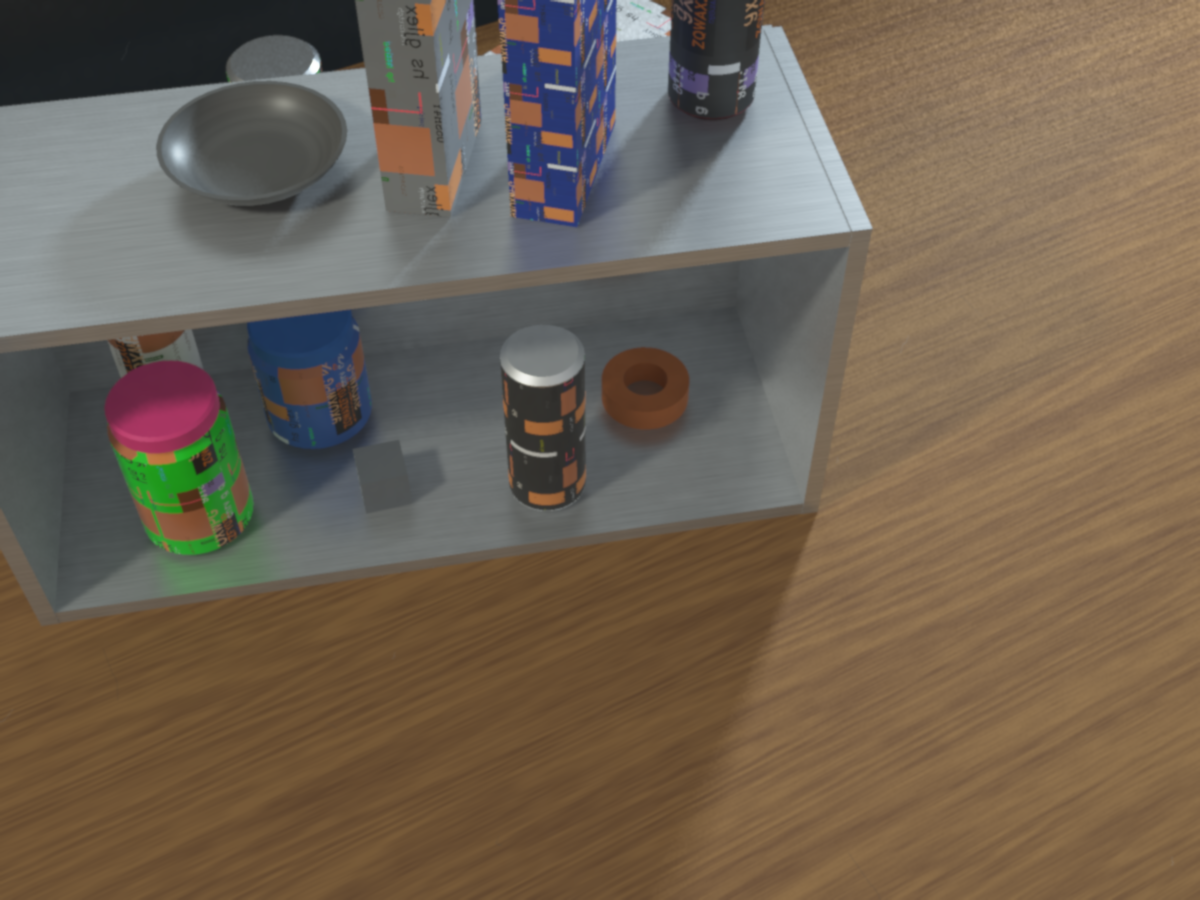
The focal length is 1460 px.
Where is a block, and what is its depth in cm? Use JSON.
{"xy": [382, 476], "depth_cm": 97.6}
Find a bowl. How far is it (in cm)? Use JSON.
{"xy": [252, 142], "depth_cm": 85.5}
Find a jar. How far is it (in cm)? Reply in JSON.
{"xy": [311, 377], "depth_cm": 97.1}
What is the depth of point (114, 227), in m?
0.813
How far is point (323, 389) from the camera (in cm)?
98.3
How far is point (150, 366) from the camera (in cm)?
91.9
